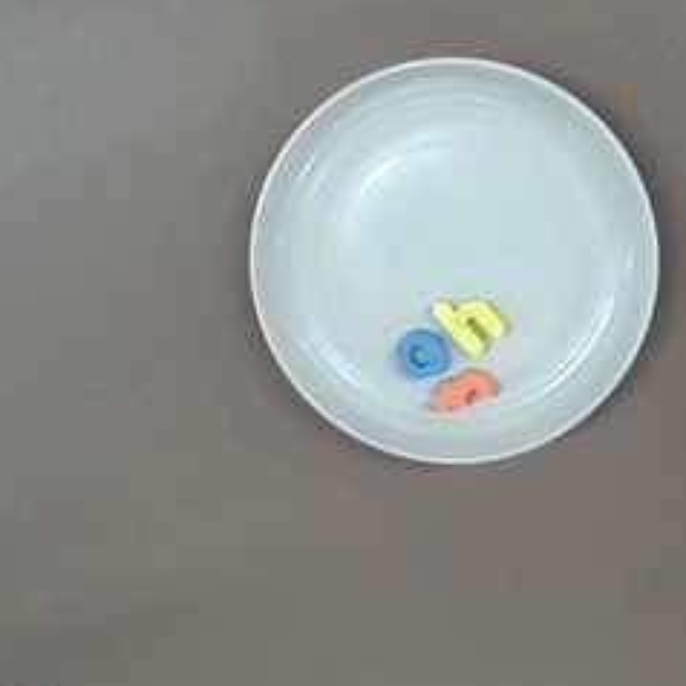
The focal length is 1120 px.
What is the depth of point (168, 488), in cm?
59.7
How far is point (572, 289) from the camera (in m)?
0.559
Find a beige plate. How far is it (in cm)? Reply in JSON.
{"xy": [396, 200], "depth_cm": 55.6}
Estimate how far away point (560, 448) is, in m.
0.580
